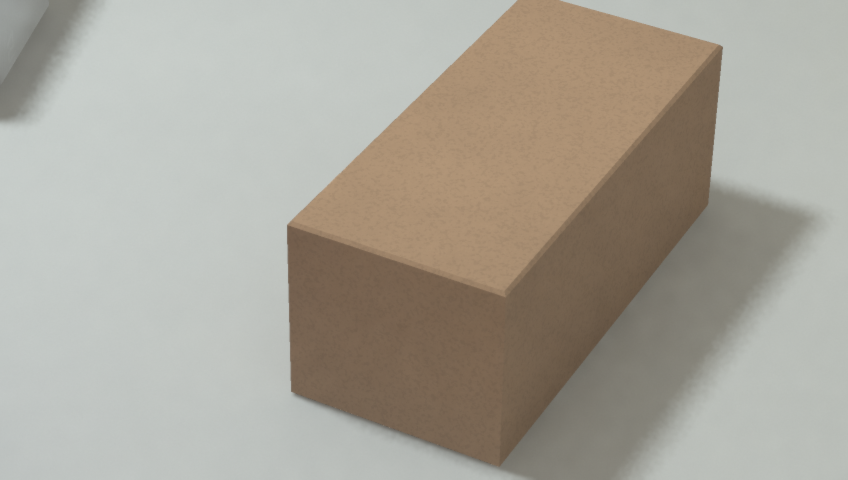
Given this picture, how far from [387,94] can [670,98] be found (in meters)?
0.113

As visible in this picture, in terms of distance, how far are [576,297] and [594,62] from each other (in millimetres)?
66

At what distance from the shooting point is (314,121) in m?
0.665

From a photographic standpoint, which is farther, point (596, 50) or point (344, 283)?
point (596, 50)

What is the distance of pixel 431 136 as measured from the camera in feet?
1.873

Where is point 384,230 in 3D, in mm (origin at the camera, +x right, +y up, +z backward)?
(-9, 2, -541)

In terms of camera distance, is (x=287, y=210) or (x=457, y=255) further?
(x=287, y=210)

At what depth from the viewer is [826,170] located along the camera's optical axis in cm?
64.8

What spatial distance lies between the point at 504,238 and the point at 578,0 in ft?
0.637

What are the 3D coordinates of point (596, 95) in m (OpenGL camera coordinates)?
(0.041, 0.034, -0.586)

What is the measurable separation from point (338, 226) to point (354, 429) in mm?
50

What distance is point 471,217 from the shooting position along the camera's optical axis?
0.545 meters

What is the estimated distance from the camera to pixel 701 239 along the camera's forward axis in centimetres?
62.3

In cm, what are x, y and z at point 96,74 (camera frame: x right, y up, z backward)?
(-9.0, 4.5, -68.3)

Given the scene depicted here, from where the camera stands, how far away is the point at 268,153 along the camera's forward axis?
652 mm

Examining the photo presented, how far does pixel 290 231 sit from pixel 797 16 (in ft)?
0.738

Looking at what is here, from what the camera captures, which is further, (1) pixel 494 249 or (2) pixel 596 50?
(2) pixel 596 50

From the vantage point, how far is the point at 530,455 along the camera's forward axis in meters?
0.555

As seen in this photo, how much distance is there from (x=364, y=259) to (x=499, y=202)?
1.35 inches

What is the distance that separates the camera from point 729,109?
672 millimetres

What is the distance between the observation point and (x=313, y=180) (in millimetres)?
642
